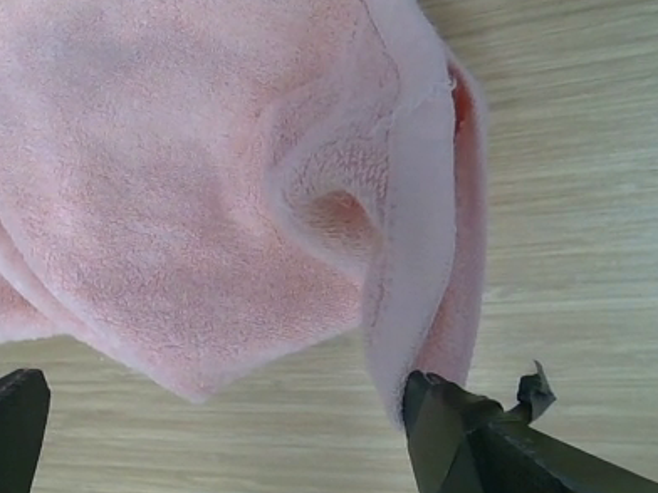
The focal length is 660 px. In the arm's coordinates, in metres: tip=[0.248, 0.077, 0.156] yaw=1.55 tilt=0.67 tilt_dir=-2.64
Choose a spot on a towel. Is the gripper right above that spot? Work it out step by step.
Towel: at (185, 148)
Where the gripper would land: (334, 267)
Offset right in the picture ~ -0.067 m
Offset up in the picture ~ 0.041 m
Picture right, in the arm's axes = (cos(yaw), sin(yaw)) = (cos(1.55), sin(1.55)) = (0.021, 1.000)
Picture up, in the arm's axes = (-sin(yaw), cos(yaw)) = (-1.000, 0.021)
Move = offset right * picture right + offset up * picture up = -0.067 * (0.021, 1.000) + 0.041 * (-1.000, 0.021) = (-0.042, -0.066) m
Goal = tip + move = (0.248, 0.077) + (-0.042, -0.066) = (0.206, 0.011) m
Length of the move = sqrt((-0.042)**2 + (-0.066)**2) = 0.078 m
Lined up (within 0.02 m)? 0.078 >= 0.02, so no
